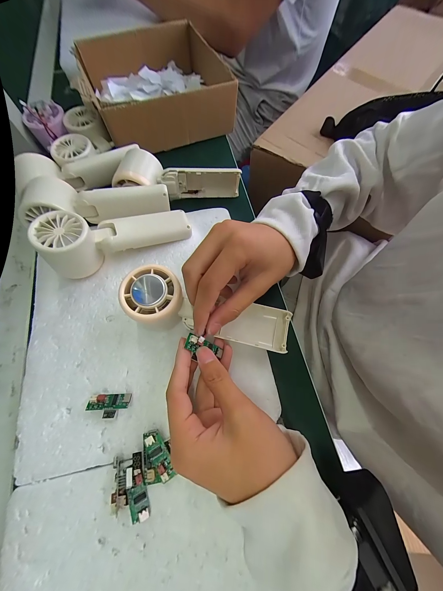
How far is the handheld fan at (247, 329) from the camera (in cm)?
21.4
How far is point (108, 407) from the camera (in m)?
0.204
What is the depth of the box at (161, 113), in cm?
35.9
